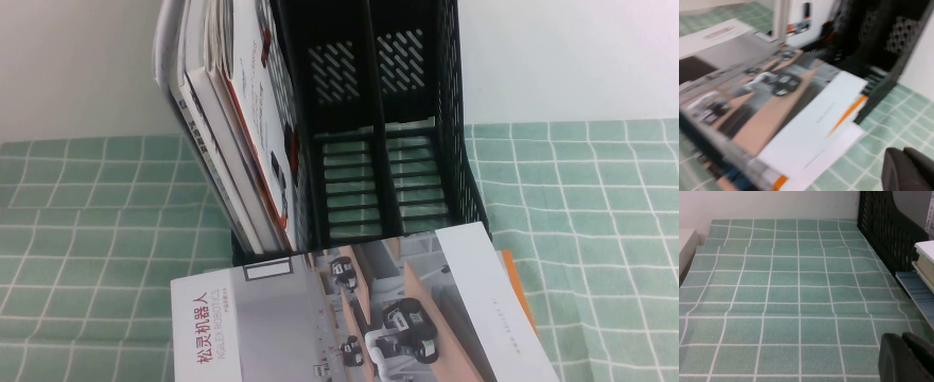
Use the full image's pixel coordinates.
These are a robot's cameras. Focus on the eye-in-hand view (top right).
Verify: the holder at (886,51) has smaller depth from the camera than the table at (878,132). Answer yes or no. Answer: no
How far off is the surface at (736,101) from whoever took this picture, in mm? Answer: 293 mm
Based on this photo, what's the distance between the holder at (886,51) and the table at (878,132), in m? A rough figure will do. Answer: 0.24 m
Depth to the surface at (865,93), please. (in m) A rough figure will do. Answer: 0.40 m
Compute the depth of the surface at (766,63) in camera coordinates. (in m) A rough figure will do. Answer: 0.37 m
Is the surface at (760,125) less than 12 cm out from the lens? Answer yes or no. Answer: no
